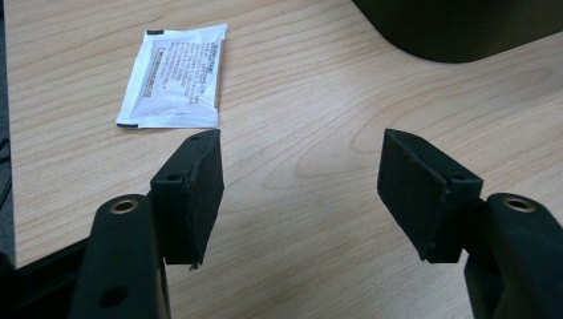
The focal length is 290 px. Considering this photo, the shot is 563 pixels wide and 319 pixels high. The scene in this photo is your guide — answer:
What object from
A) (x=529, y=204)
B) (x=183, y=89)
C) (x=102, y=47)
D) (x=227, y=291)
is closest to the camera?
(x=529, y=204)

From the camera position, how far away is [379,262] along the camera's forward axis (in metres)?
0.11

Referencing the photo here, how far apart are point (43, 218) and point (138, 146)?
0.154 ft

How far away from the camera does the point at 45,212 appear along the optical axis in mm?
120

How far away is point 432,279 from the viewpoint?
109 mm

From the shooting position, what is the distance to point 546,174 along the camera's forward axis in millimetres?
130

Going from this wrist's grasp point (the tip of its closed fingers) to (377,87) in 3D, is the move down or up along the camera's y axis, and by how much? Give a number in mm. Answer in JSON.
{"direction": "up", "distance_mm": 40}

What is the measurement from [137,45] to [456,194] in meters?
0.17

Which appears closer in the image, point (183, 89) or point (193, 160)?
point (193, 160)

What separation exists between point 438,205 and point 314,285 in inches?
2.28

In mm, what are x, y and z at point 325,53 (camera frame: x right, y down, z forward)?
(25, -60, 162)

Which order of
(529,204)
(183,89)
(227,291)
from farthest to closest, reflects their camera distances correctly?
(183,89), (227,291), (529,204)

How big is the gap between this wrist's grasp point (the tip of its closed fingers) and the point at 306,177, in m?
0.02

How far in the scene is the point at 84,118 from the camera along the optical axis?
141 mm

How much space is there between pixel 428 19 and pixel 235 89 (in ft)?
0.33

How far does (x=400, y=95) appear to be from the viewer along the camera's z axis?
14.9 centimetres

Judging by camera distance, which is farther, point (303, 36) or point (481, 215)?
point (303, 36)

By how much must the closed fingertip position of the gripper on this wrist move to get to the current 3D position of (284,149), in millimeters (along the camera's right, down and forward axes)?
(-8, -7, 23)

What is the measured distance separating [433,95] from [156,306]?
0.507 feet

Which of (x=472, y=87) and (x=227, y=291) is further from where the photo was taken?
(x=472, y=87)

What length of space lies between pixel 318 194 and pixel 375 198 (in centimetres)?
2.5

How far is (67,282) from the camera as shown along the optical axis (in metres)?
0.06

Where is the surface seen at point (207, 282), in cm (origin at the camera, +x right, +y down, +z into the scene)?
(-2.8, 4.6, 10.8)

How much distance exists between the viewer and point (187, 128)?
139mm

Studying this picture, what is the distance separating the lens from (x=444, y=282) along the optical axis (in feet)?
0.36

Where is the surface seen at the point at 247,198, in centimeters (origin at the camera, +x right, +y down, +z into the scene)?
(-1.5, 1.7, 12.3)

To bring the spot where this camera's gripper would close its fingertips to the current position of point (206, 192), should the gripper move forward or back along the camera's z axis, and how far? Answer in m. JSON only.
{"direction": "back", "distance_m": 0.027}
